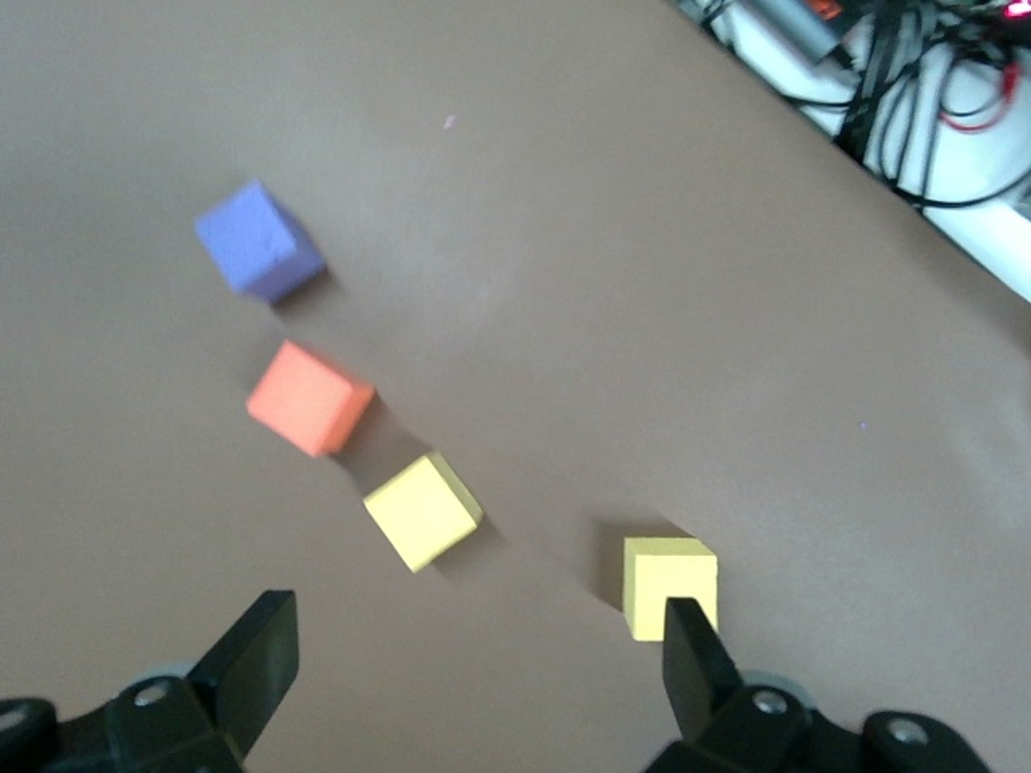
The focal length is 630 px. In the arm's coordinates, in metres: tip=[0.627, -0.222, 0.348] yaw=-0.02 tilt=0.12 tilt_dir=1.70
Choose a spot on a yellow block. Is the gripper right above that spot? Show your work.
Yellow block: pixel (424, 508)
Where the gripper would land: (517, 482)
Offset right in the picture ≈ -0.067 m
Offset up in the picture ≈ -0.011 m
Picture right, in the arm's axes = (cos(yaw), sin(yaw)) = (cos(-0.02), sin(-0.02)) = (1.000, -0.020)
Picture up, in the arm's axes = (-sin(yaw), cos(yaw)) = (0.020, 1.000)
Move = offset right × picture right + offset up × picture up = -0.067 × (1.000, -0.020) + (-0.011) × (0.020, 1.000) = (-0.067, -0.010) m
Goal = tip + move = (0.627, -0.222) + (-0.067, -0.010) = (0.560, -0.232) m
Length of the move = √((-0.067)² + (-0.010)²) = 0.068 m
Lined up (within 0.02 m)? 0.068 ≥ 0.02, so no
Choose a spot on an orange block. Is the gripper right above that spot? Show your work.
Orange block: pixel (306, 398)
Where the gripper would land: (517, 482)
Offset right in the picture ≈ -0.153 m
Offset up in the picture ≈ 0.071 m
Picture right, in the arm's axes = (cos(yaw), sin(yaw)) = (cos(-0.02), sin(-0.02)) = (1.000, -0.020)
Picture up, in the arm's axes = (-sin(yaw), cos(yaw)) = (0.020, 1.000)
Move = offset right × picture right + offset up × picture up = -0.153 × (1.000, -0.020) + 0.071 × (0.020, 1.000) = (-0.152, 0.074) m
Goal = tip + move = (0.627, -0.222) + (-0.152, 0.074) = (0.475, -0.148) m
Length of the move = √((-0.152)² + 0.074²) = 0.169 m
Lined up (within 0.02 m)? 0.169 ≥ 0.02, so no
